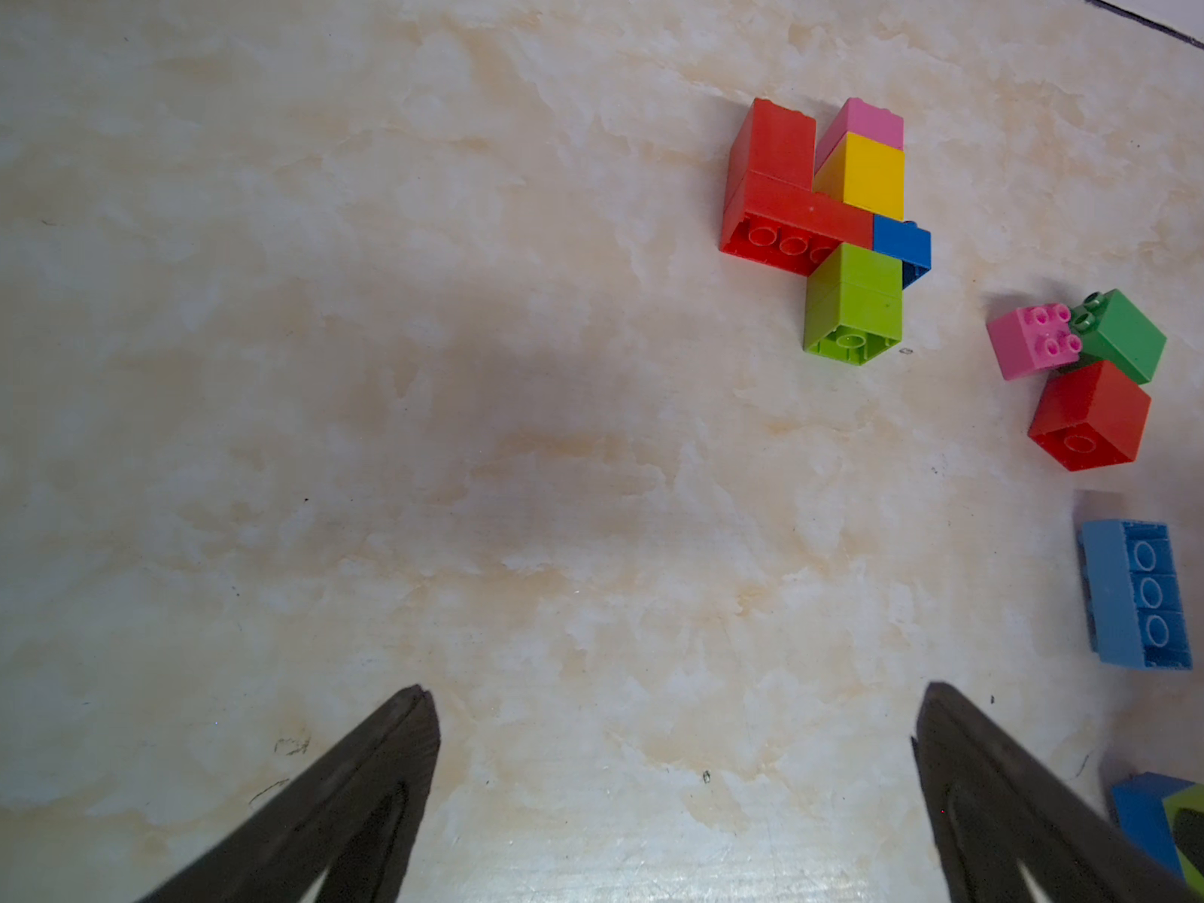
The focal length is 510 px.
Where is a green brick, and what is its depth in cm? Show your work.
Location: (1126, 335)
Edges: (1071, 319), (1163, 348)
Size in the image = sqrt((1163 - 1071)^2 + (348 - 319)^2) = 96 px
Physical size ≈ 5.1 cm
Distance from the camera = focal length * physical size / size in the image = 510 * 5.1 / 96 = 27.1 cm
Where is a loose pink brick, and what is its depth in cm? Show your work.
Location: (1032, 345)
Edges: (1024, 308), (1045, 370)
Size in the image = sqrt((1045 - 1024)^2 + (370 - 308)^2) = 65 px
Physical size ≈ 3.2 cm
Distance from the camera = focal length * physical size / size in the image = 510 * 3.2 / 65 = 25.1 cm
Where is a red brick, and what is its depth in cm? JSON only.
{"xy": [1089, 414], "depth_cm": 24.5}
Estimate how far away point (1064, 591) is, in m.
0.26
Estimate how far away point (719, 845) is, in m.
0.19
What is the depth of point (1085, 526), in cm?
26.0
